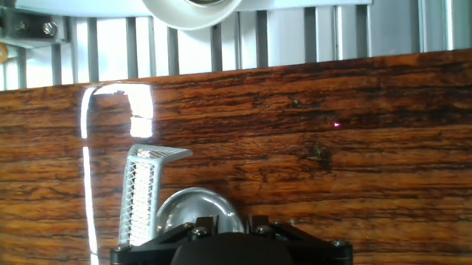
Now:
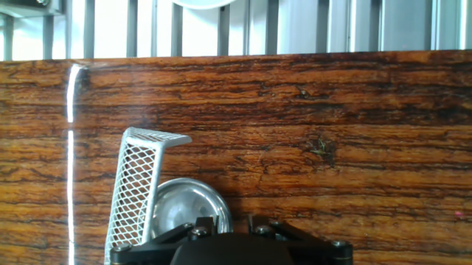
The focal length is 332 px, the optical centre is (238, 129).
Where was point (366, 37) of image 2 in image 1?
[353, 45]
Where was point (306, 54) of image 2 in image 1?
[296, 64]
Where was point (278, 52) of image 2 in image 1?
[269, 65]
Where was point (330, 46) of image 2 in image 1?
[318, 56]
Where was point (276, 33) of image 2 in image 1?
[267, 46]
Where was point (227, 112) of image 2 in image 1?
[224, 125]
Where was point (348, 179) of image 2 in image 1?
[345, 184]
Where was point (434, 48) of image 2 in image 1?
[422, 51]
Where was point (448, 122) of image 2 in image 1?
[441, 123]
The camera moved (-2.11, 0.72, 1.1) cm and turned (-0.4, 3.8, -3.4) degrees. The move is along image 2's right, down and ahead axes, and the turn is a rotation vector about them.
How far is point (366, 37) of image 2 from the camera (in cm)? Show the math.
In image 1: (353, 45)
Lens distortion: small
With the camera's turn undone = (353, 45) rotated by (0.4, -3.8, 3.4) degrees = (334, 51)
Parallax in x = 334 - 366 = -32 px
Pixels from centre = 334 - 238 = 96 px
Depth = (focal length · move right - pixels from centre · move ahead) / parallax = (332 · (-2.11) - 96 · 1.1) / (-32) = (-700.52 - 105.6) / (-32) = -806.12 / (-32) = 25.2 cm
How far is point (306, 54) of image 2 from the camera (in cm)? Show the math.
In image 1: (296, 64)
Lens distortion: small
With the camera's turn undone = (296, 64) rotated by (0.4, -3.8, 3.4) degrees = (277, 65)
Parallax in x = 277 - 306 = -29 px
Pixels from centre = 277 - 238 = 39 px
Depth = (focal length · move right - pixels from centre · move ahead) / parallax = (332 · (-2.11) - 39 · 1.1) / (-29) = (-700.52 - 42.9) / (-29) = -743.42 / (-29) = 25.6 cm
